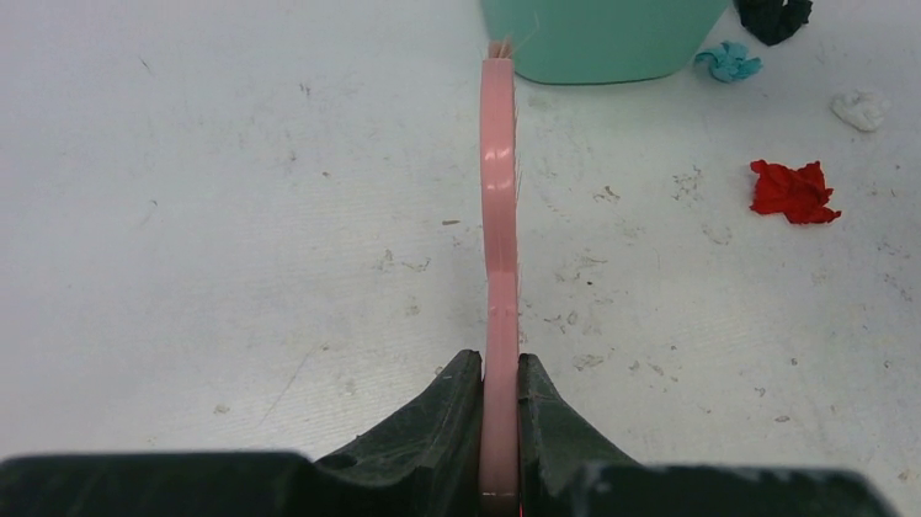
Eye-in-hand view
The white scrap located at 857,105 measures 47 mm across.
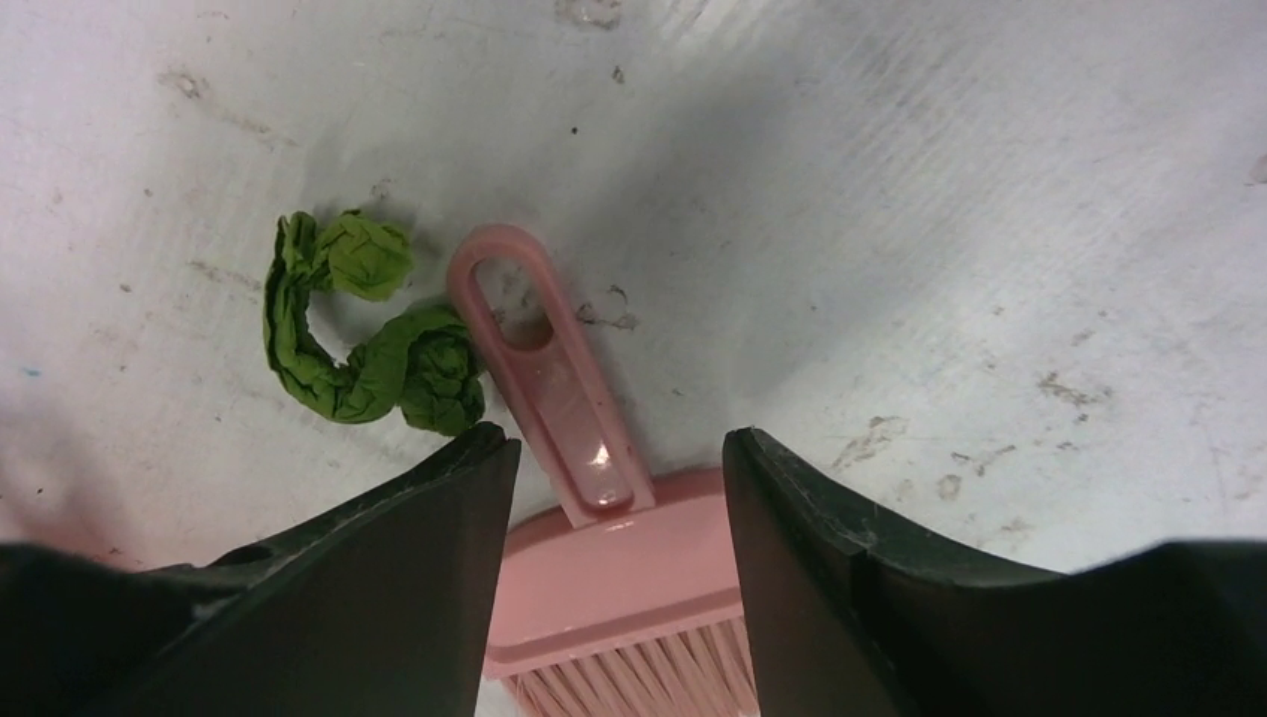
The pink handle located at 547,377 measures 22 mm across.
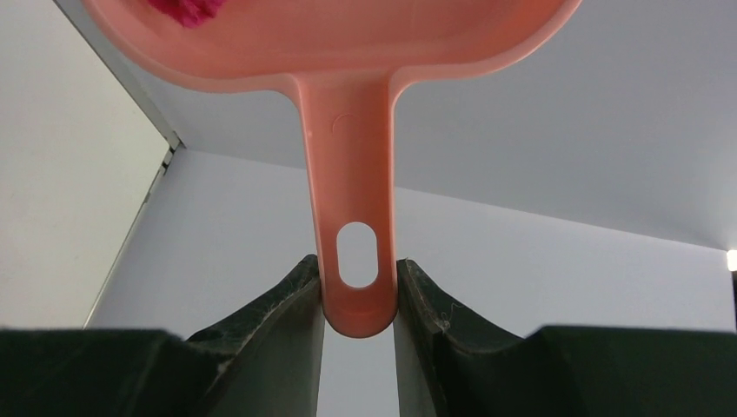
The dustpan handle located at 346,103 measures 26 mm across.
